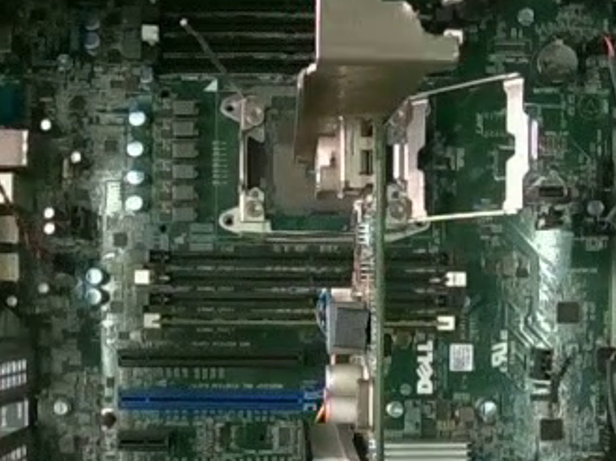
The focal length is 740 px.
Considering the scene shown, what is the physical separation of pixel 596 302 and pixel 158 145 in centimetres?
23.1

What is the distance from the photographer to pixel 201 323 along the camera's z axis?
359mm

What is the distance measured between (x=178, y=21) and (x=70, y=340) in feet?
0.544

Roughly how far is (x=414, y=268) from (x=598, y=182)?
4.00 inches

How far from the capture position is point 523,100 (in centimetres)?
32.7

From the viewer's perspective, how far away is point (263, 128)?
371 mm

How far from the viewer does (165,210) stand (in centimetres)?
36.7

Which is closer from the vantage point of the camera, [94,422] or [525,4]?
[94,422]

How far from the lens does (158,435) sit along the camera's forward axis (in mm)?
347

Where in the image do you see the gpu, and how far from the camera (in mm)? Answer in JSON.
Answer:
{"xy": [349, 458], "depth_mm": 142}

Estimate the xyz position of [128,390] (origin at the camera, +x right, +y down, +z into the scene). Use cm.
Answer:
(-8.8, 7.8, 35.4)

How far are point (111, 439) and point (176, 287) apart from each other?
8.2 centimetres

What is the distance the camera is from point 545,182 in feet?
1.205

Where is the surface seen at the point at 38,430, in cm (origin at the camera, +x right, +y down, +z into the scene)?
(-13.4, 9.9, 35.6)

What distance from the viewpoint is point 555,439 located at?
357 mm

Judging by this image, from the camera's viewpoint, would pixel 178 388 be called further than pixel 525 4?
No

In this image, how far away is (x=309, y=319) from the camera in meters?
0.360
